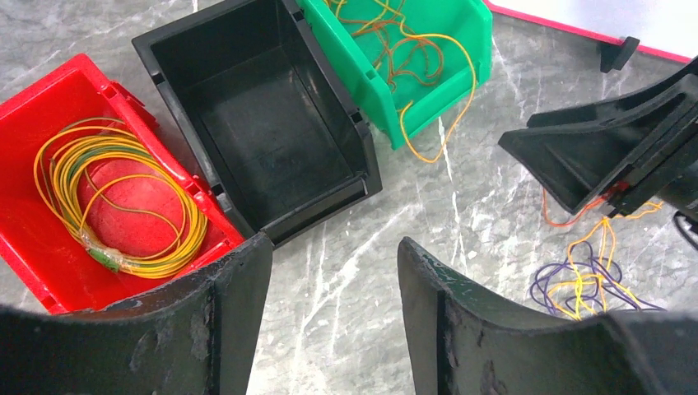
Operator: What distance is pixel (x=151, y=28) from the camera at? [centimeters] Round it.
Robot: 33 centimeters
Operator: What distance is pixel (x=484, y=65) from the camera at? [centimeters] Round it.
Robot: 32 centimeters
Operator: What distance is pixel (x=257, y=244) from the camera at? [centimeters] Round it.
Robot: 13 centimeters
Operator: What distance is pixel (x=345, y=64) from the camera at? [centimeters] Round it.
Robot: 28 centimeters
